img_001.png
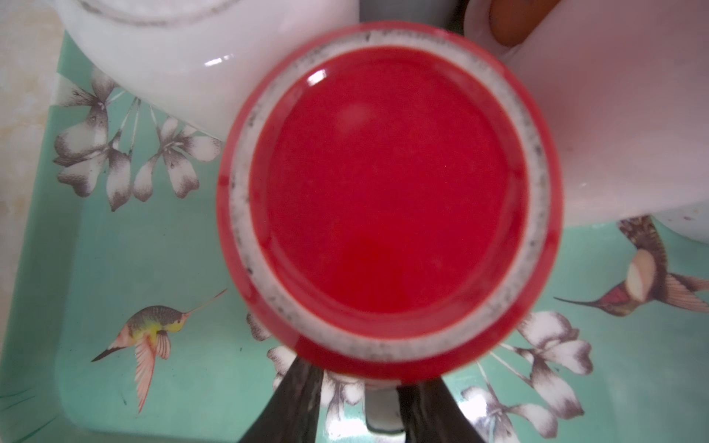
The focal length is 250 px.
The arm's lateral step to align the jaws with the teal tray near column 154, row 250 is 12 cm to the left.
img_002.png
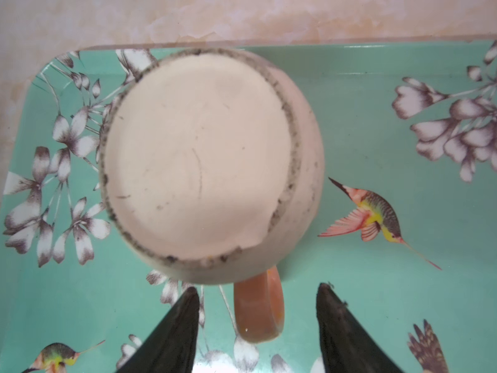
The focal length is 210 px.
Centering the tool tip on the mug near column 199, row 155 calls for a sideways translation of 2 cm to the left.
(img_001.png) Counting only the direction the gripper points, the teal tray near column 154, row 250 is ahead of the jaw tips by 6 cm.
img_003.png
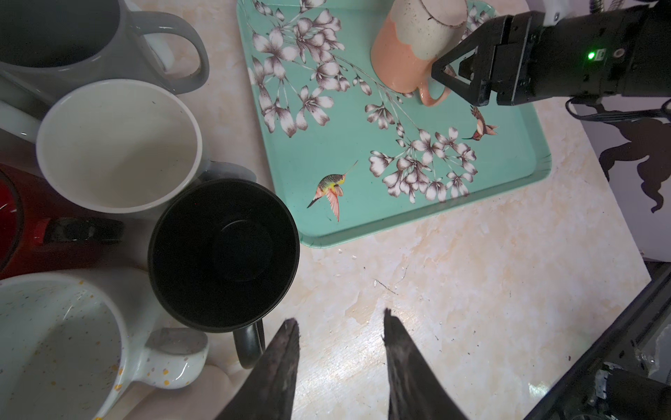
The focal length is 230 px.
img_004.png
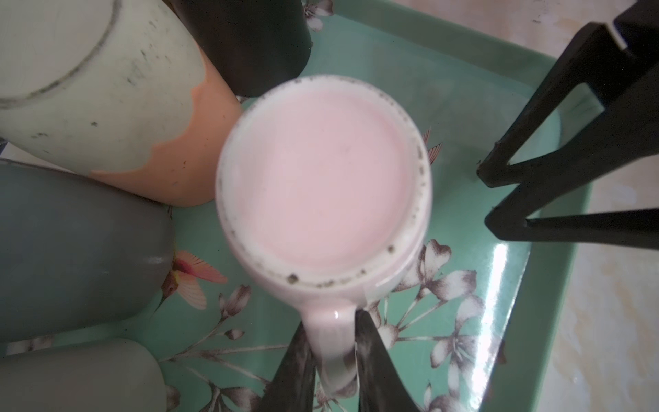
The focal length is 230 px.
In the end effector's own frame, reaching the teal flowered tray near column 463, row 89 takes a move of 10 cm to the right, 8 cm up and 13 cm forward.
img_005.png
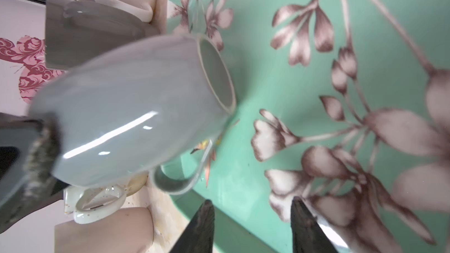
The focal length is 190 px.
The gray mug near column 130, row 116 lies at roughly 10 cm from the camera.
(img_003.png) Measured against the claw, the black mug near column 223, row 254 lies left.
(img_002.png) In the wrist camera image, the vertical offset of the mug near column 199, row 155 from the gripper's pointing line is 6 cm up.
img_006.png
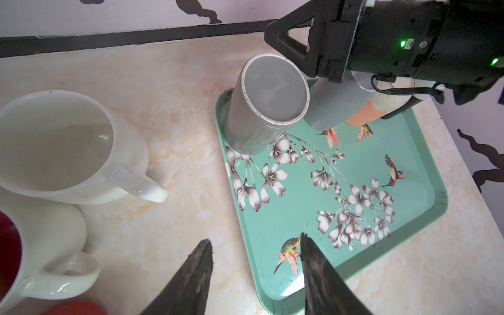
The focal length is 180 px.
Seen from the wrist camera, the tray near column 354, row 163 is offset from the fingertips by 19 cm to the right.
